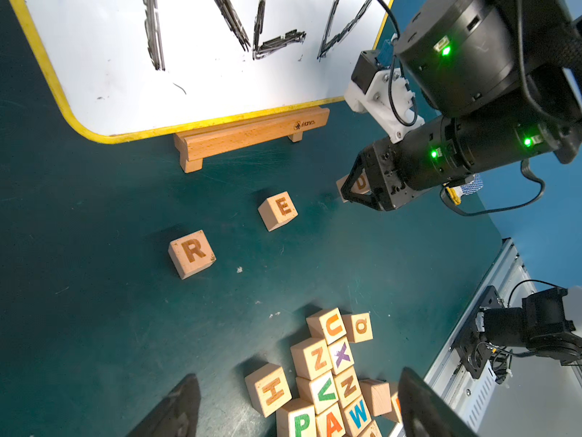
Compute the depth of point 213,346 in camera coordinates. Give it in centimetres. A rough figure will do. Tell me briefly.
Point 213,346 has a depth from the camera of 23 centimetres.

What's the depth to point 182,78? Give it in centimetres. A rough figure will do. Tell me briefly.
Point 182,78 has a depth from the camera of 19 centimetres.

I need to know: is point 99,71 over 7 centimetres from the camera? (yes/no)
Yes.

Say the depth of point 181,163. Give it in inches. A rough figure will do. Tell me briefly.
The camera is separated from point 181,163 by 10 inches.

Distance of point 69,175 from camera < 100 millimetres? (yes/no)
No.

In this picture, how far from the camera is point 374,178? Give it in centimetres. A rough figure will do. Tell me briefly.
The range from the camera to point 374,178 is 25 centimetres.

